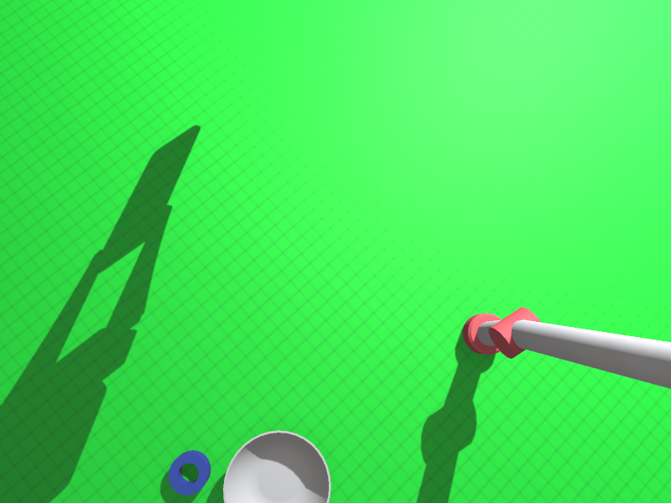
### How far into the scene is point x=536, y=308, counting from the camera?
Point x=536, y=308 is at a depth of 77.7 cm.

### Estimate how far from the lens point x=179, y=459 is.
The z-distance from the camera to point x=179, y=459 is 68.2 cm.

### What's the spatial distance between point x=179, y=459 and point x=254, y=348?
The vector from point x=179, y=459 to point x=254, y=348 has a length of 20.1 cm.

### What's the distance between point x=536, y=308 and point x=405, y=198?
In the real scene, point x=536, y=308 and point x=405, y=198 are separated by 30.4 cm, point to point.

### How far away does point x=667, y=56 sit from the point where this was shot?
The z-distance from the camera to point x=667, y=56 is 89.5 cm.

### Which is closer to where the photo was taken from, point x=299, y=441 or point x=405, y=198?
In the depth comparison of point x=299, y=441 and point x=405, y=198, the closer one is point x=299, y=441.

